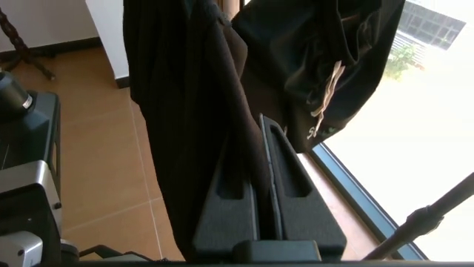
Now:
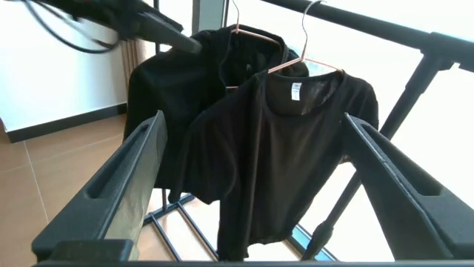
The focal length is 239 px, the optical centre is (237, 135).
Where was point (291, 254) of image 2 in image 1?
[362, 236]
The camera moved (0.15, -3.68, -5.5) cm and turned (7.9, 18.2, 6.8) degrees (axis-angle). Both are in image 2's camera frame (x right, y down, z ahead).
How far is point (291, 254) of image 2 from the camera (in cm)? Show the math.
Same point in image 1: (362, 236)
Lens distortion: small
With the camera's turn undone = (362, 236) rotated by (-7.9, -18.2, -6.8) degrees = (293, 252)
Disparity in x = 293 - 291 = 2 px, too small to triangulate
Depth by eye ≈ 123.8 cm
